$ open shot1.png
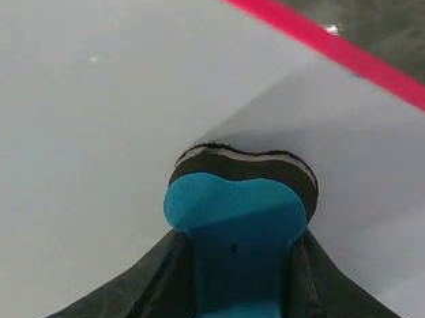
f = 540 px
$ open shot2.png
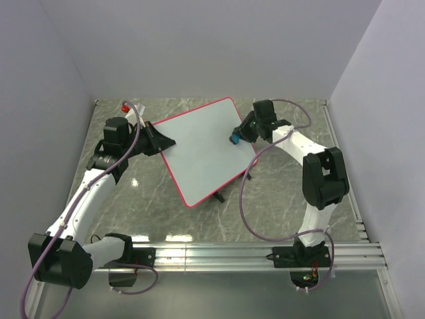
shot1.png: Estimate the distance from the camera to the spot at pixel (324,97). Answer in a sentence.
It's about 14.0 centimeters away.

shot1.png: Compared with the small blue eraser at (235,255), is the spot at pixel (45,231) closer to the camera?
No

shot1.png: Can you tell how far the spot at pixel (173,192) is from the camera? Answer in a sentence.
It's 13.3 centimeters away.

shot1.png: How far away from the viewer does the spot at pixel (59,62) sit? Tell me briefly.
14.3 centimeters.

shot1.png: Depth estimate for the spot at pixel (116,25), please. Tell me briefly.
Depth: 13.8 centimeters.

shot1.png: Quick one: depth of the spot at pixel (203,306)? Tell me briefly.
Maybe 14.0 centimeters.

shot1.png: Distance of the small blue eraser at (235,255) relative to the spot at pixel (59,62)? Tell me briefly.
Around 6.7 centimeters, point to point.

